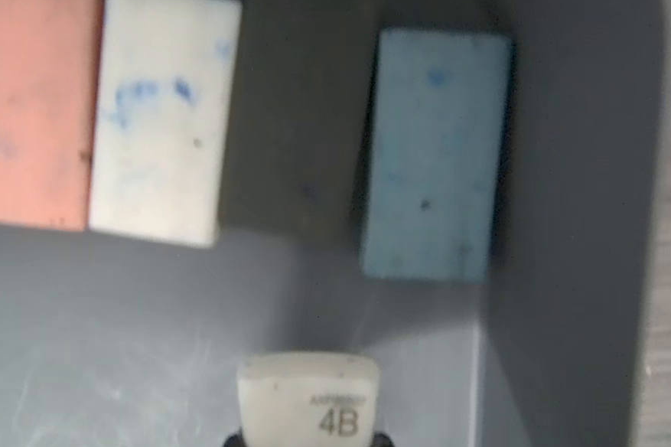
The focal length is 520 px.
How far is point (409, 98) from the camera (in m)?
0.095
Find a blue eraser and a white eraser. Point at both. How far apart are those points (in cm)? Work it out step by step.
Blue eraser: at (439, 71), depth ~ 9.4 cm
White eraser: at (168, 42), depth ~ 9.4 cm
Difference in the image plane ~ 5.0 cm
Depth difference = 9.4 - 9.4 = 0.0 cm
Total distance = sqrt(difference in the image plane**2 + depth difference**2) = sqrt(5.0**2 + 0.0**2) = 5.0 cm
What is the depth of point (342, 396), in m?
0.084
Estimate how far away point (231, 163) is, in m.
0.097
